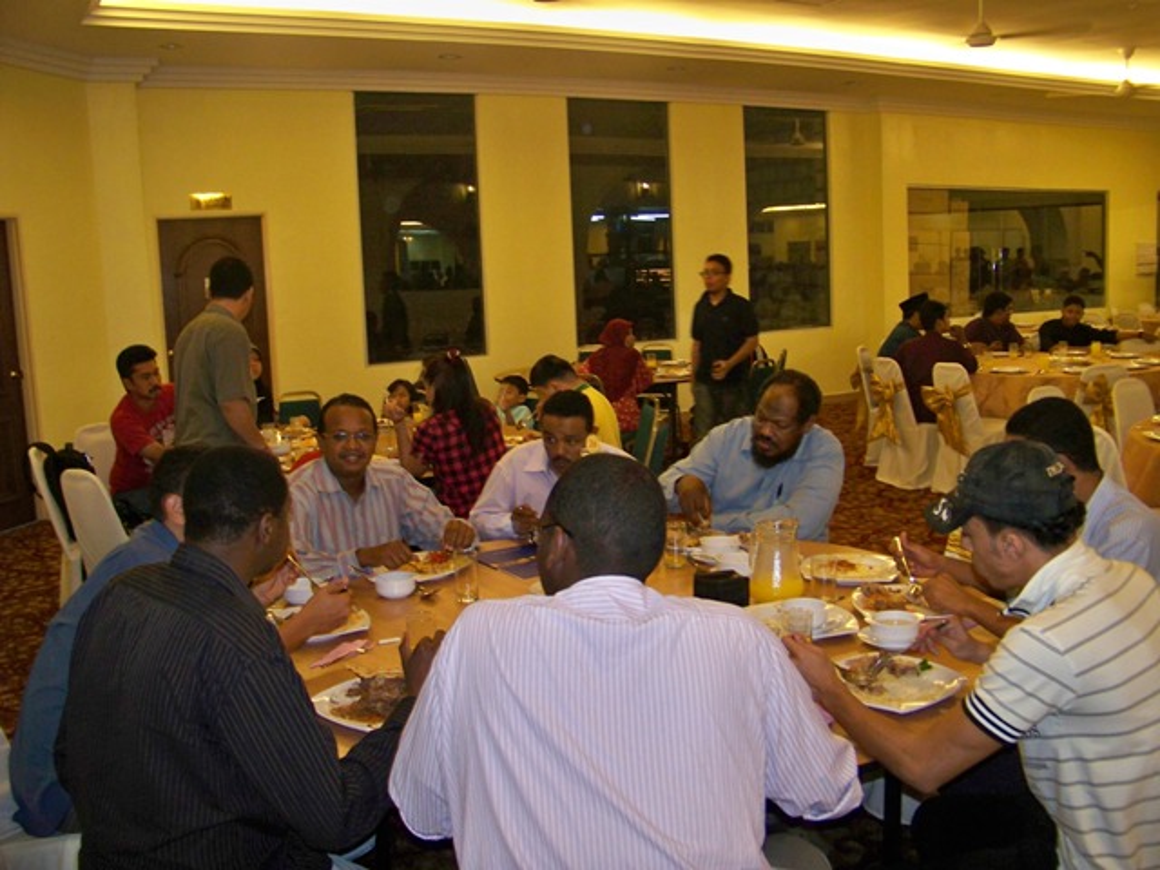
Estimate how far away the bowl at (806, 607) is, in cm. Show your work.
Opposite edges: (781, 603), (824, 626)
Real size ≈ 10.6 cm
Size in the image = √((824 − 781)² + (626 − 603)²) = 49 px
Focal length ≈ 1100 px
Depth = focal length × real size / size in the image = 1100 × 10.6 / 49 = 238.0 cm
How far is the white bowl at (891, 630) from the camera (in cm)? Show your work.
Opposite edges: (862, 630), (920, 630)
Real size ≈ 11.8 cm
Size in the image = 920 − 862 = 58 px
Depth = focal length × real size / size in the image = 1100 × 11.8 / 58 = 223.8 cm
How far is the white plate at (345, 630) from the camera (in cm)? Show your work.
Opposite edges: (307, 640), (371, 623)
Real size ≈ 15.5 cm
Size in the image = √((371 − 307)² + (640 − 623)²) = 66 px
Depth = focal length × real size / size in the image = 1100 × 15.5 / 66 = 258.3 cm
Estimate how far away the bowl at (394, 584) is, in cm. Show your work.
Opposite edges: (374, 584), (416, 584)
Real size ≈ 11.3 cm
Size in the image = 416 − 374 = 42 px
Depth = focal length × real size / size in the image = 1100 × 11.3 / 42 = 296.0 cm
